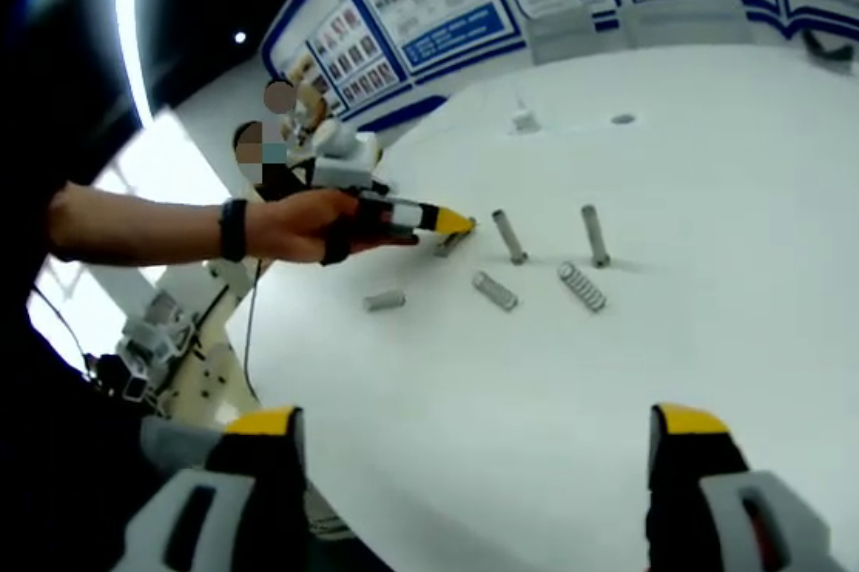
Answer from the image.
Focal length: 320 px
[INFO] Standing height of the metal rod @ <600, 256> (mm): 55
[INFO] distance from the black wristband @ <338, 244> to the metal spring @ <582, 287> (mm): 236
